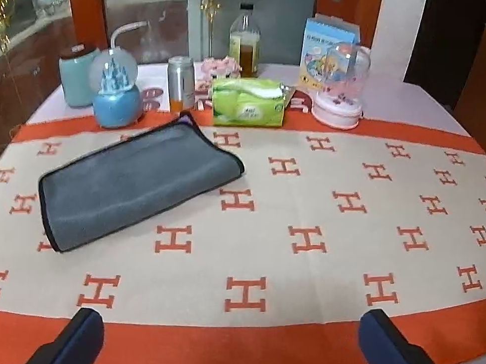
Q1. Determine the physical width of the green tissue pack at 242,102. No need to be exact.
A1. About 0.13 metres, judging by the image.

